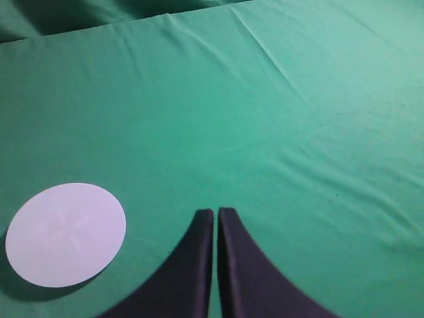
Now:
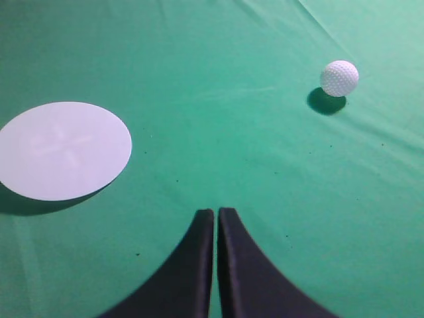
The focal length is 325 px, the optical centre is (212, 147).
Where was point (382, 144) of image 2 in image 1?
[336, 195]
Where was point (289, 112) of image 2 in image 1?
[258, 170]
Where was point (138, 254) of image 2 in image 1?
out of view
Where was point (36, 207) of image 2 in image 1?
[52, 293]
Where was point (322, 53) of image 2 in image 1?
[284, 103]
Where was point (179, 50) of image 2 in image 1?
[157, 111]
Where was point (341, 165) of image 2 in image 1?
[303, 220]
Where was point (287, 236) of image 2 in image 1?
hidden
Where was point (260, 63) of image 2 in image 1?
[230, 120]
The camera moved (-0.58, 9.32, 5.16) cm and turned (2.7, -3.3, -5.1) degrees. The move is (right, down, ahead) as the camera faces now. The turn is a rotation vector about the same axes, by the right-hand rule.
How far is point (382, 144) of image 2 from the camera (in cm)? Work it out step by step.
Same point in image 1: (336, 195)
Lens distortion: small
Corrected for the turn = (336, 195) rotated by (-2.7, 3.3, 5.1) degrees = (354, 224)
Parallax in y = 224 - 144 = 80 px
Pixels from centre = 224 - 147 = 77 px
Depth = (focal length * move down - pixels from centre * move ahead) / parallax = (325 * 9.32 - 77 * 5.16) / 80 = (3029 - 397.32) / 80 = 2631.68 / 80 = 32.9 cm
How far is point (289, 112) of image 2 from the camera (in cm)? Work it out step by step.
Same point in image 1: (258, 170)
Lens distortion: small
Corrected for the turn = (258, 170) rotated by (-2.7, 3.3, 5.1) degrees = (275, 191)
Parallax in y = 191 - 112 = 79 px
Pixels from centre = 191 - 147 = 44 px
Depth = (focal length * move down - pixels from centre * move ahead) / parallax = (325 * 9.32 - 44 * 5.16) / 79 = (3029 - 227.04) / 79 = 2801.96 / 79 = 35.5 cm
